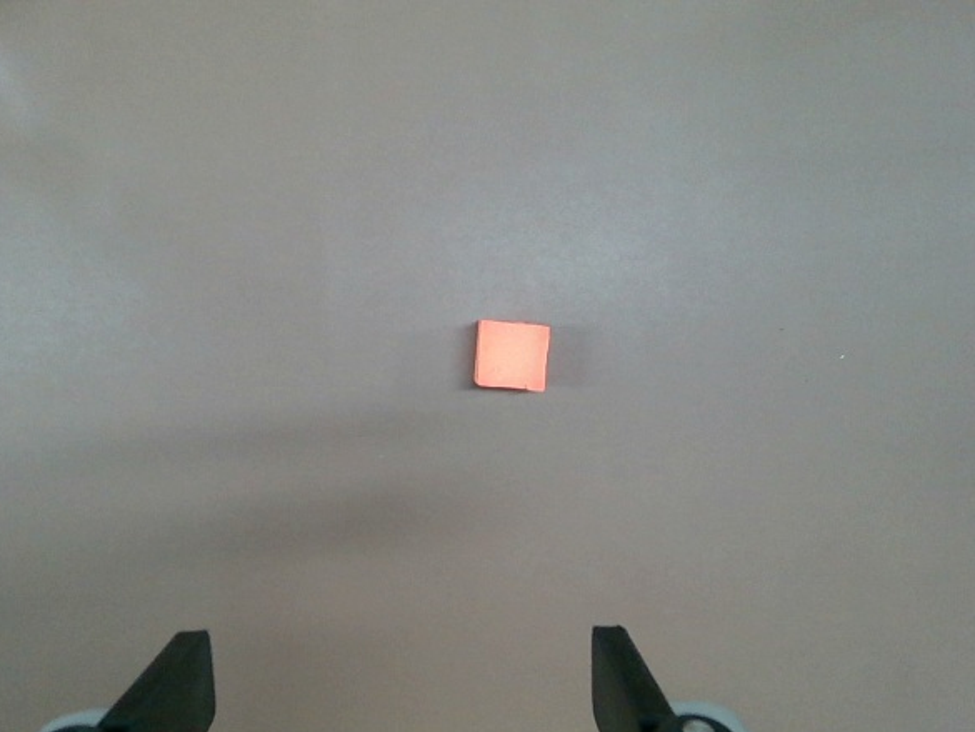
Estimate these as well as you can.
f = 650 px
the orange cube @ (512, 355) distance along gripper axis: 43.6 cm.
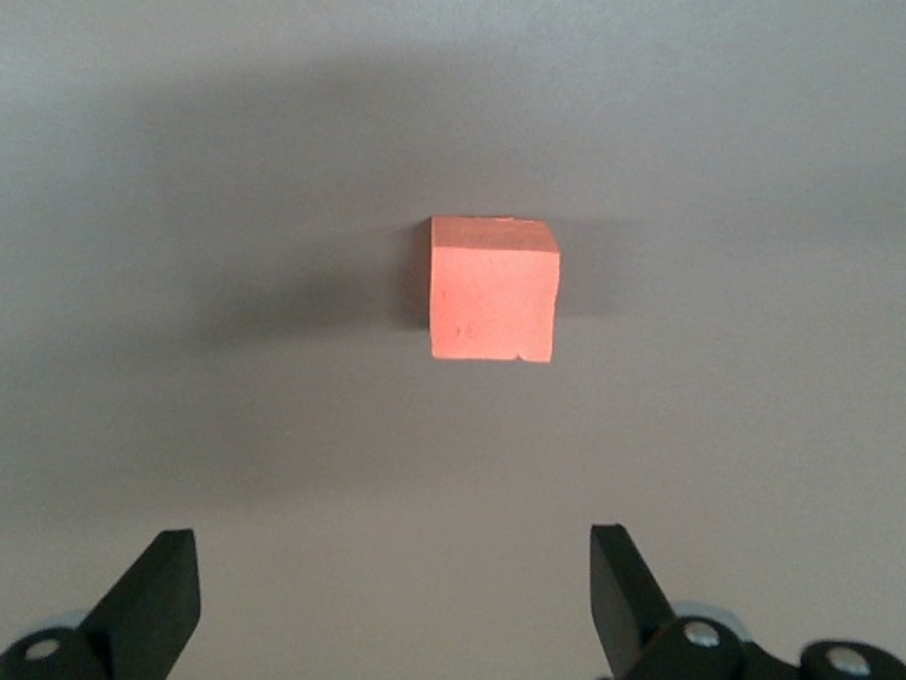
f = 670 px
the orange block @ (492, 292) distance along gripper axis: 17.0 cm.
